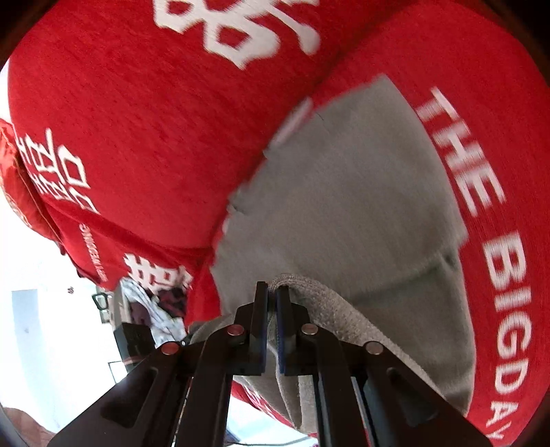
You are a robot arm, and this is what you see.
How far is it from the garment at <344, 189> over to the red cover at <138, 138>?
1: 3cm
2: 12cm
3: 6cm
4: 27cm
4

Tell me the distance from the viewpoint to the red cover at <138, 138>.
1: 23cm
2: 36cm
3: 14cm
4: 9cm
1

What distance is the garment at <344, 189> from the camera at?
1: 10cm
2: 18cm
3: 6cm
2

